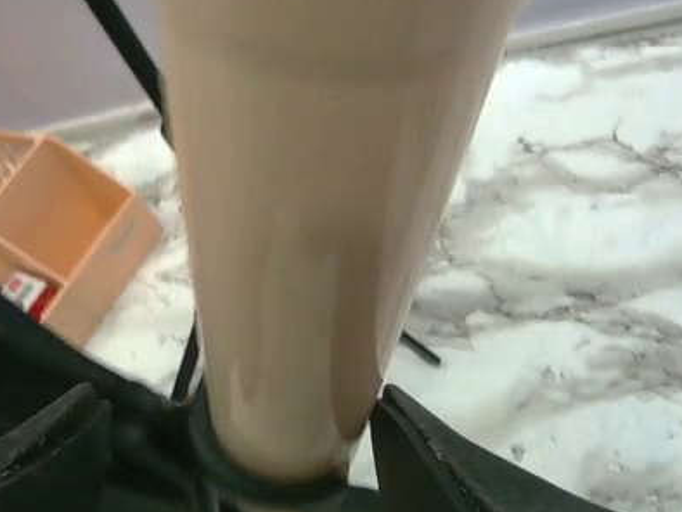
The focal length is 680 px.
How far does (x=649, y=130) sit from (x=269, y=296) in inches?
15.20

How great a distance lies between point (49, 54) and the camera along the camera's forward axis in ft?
1.964

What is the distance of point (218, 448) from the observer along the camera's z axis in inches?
5.13

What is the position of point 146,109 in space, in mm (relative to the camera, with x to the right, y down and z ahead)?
(-180, -135, 621)

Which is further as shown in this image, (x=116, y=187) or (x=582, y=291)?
(x=116, y=187)

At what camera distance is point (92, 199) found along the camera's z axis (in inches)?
20.12

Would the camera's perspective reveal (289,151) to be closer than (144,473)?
Yes

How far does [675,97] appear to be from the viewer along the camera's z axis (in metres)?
0.429

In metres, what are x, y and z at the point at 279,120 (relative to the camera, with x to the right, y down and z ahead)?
(-0.006, -0.014, 0.069)

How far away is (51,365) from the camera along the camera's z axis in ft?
0.513

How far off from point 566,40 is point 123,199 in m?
0.327

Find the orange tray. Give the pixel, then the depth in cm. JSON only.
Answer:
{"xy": [77, 225], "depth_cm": 50.2}

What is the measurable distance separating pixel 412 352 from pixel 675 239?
14.5 centimetres

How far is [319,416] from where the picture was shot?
0.114 meters

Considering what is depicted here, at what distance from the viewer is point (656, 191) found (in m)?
0.391

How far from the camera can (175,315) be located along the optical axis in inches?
17.55

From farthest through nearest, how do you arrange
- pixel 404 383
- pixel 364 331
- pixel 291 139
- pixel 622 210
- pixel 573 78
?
pixel 573 78 > pixel 622 210 > pixel 404 383 > pixel 364 331 > pixel 291 139

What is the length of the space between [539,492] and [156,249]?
17.19 inches
